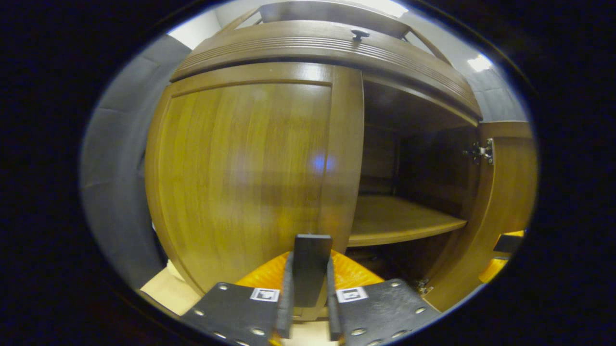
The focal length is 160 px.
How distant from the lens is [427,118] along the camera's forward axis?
0.23 m

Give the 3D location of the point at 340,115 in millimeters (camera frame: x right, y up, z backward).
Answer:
(32, 64, -132)

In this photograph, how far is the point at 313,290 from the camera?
0.10m

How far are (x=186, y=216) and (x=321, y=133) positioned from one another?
181mm

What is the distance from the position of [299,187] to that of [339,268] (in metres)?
0.09

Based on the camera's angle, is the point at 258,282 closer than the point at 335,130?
Yes

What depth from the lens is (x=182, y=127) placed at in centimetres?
12.4

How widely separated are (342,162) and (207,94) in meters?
0.17

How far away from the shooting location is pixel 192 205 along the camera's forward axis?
0.434 ft

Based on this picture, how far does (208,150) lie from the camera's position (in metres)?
0.13

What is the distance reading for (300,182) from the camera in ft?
0.45

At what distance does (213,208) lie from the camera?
134 mm

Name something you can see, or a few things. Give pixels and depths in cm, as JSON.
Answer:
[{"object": "dark handle", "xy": [312, 269], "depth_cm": 9.9}]

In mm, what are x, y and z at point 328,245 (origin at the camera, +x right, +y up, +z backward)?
(16, -58, -100)

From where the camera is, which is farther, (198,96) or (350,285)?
(198,96)

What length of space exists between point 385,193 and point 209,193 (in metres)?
0.55

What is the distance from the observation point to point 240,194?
0.14 meters
